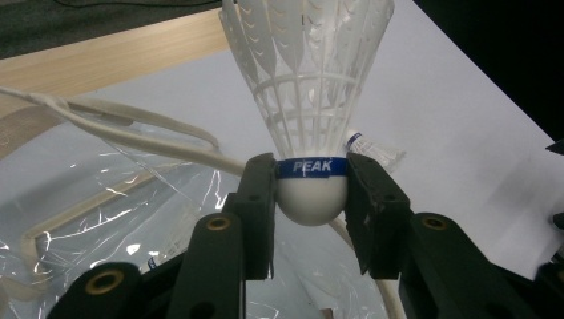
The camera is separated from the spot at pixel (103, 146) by 32 centimetres.
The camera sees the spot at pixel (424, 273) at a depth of 6 centimetres.
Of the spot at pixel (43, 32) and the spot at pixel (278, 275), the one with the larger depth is the spot at pixel (43, 32).
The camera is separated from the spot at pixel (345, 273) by 33 centimetres.
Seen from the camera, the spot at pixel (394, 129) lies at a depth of 43 centimetres.
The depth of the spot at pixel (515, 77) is 61 centimetres.
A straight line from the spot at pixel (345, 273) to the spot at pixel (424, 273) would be 29 centimetres long.
